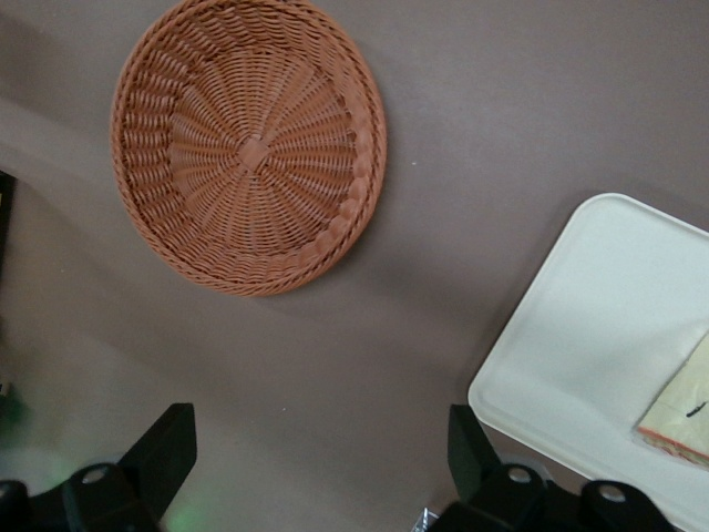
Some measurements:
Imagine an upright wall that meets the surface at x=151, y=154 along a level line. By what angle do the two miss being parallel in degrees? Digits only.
30
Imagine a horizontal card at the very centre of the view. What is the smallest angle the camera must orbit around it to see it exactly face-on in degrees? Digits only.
17
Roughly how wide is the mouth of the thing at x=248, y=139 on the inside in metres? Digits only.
0.27
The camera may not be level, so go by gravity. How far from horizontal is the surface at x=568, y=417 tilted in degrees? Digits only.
1
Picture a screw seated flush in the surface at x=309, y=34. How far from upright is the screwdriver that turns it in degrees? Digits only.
58
